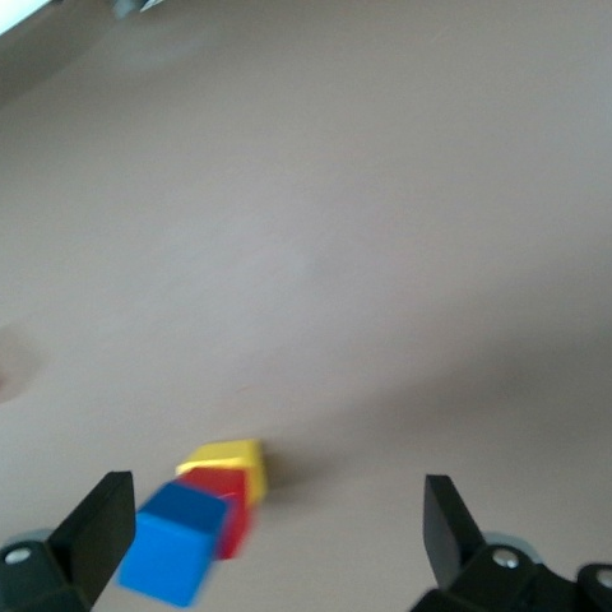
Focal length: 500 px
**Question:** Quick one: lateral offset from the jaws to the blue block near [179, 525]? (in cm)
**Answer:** 7.0 left

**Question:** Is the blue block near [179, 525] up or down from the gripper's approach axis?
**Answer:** down

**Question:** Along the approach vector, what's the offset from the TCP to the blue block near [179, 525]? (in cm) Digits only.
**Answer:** 12.0

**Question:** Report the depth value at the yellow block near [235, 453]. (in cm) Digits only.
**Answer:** 40.3

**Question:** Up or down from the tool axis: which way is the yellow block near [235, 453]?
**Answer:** down

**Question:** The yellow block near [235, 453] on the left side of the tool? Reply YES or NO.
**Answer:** YES

